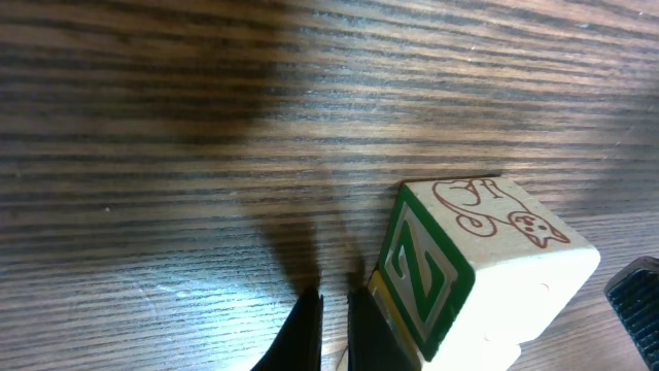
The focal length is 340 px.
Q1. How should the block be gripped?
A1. Squarely, by two opposite flat faces

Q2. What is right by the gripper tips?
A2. A block with an animal drawing

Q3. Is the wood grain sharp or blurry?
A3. Sharp

Q4. Can you tell me whether the worktop seen at (154, 123) or point (292, 270) is closer to the camera?
A4. The worktop seen at (154, 123)

